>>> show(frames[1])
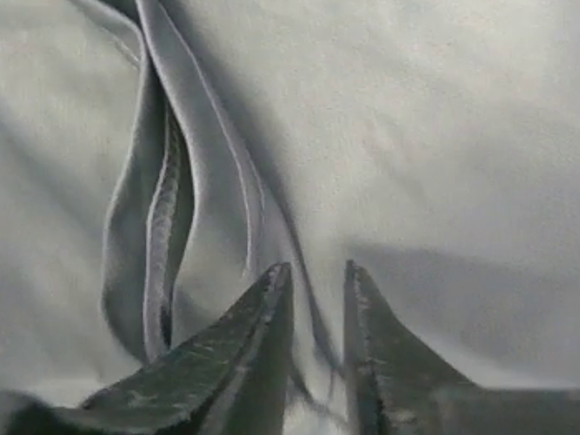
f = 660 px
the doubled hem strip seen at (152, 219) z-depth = 19 centimeters
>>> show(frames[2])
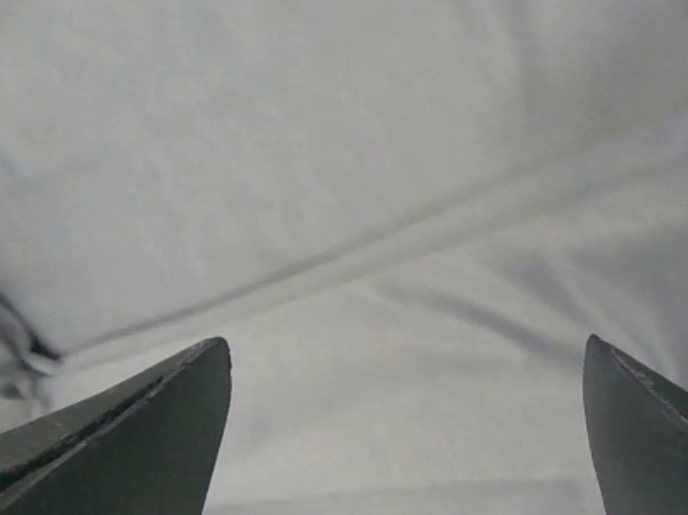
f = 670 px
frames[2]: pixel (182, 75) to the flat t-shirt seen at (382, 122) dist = 10 centimeters
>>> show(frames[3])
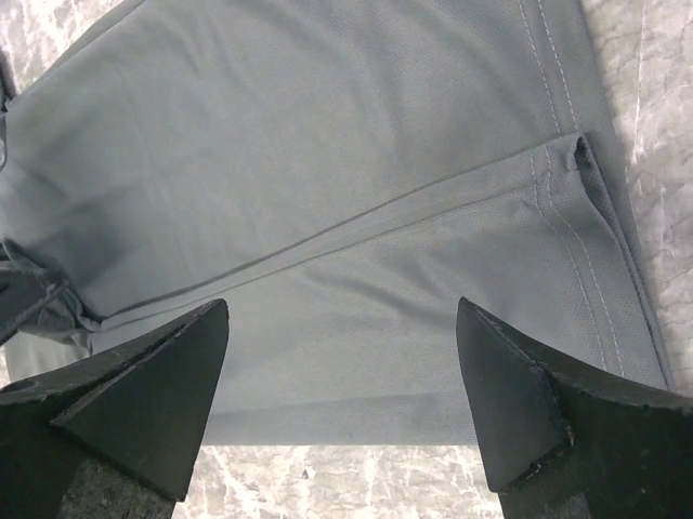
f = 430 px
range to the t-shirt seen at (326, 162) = 23 centimeters
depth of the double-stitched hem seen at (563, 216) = 18 centimeters
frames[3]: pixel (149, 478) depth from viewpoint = 9 centimeters
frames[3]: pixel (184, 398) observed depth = 11 centimeters
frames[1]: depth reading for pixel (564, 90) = 14 centimeters
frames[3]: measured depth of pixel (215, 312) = 14 centimeters
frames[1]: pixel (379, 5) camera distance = 15 centimeters
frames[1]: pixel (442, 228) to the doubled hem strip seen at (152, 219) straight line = 8 centimeters
